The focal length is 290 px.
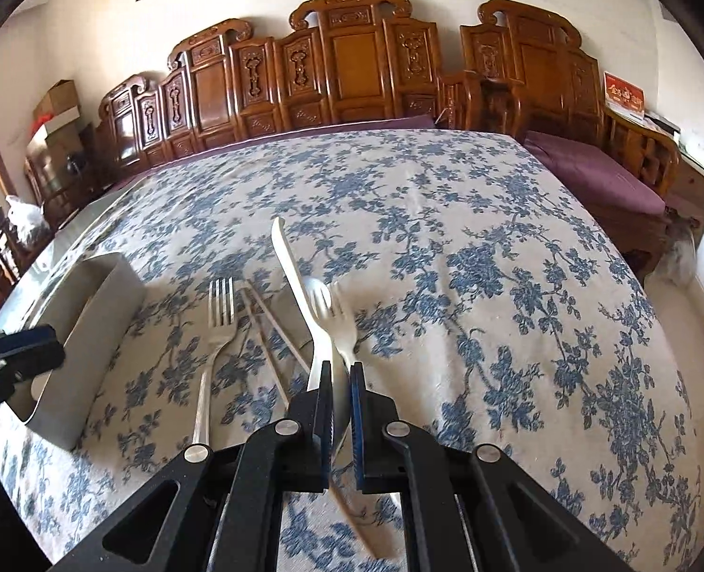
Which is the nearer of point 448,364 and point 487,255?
point 448,364

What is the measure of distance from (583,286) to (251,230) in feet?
1.144

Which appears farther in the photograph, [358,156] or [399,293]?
[358,156]

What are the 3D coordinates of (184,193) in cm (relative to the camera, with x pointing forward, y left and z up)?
(46.3, 31.2, 17.8)

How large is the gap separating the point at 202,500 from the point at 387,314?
17.2 centimetres

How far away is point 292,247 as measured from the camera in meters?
0.279

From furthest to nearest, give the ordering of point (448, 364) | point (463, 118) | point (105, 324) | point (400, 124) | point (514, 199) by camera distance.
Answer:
point (400, 124)
point (463, 118)
point (514, 199)
point (105, 324)
point (448, 364)

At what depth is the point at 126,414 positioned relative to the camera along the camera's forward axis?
0.524ft

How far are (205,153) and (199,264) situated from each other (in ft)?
3.823

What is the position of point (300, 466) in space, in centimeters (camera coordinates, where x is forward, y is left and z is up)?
(6.5, 1.3, -4.8)

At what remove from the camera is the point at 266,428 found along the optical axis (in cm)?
7.4

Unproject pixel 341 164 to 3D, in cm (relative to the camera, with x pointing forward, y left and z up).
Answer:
(42.8, 1.5, 19.1)

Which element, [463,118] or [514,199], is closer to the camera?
[514,199]

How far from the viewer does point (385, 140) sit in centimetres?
50.0

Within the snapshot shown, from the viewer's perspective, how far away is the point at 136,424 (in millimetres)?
154

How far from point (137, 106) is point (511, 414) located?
6.611 ft

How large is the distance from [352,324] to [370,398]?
0.102m

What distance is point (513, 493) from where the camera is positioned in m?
0.051

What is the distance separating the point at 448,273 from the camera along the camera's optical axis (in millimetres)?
229

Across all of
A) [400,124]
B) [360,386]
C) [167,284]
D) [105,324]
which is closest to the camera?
[360,386]

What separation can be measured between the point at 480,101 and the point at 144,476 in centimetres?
82.0

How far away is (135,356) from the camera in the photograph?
20.1cm

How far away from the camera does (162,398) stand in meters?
0.171
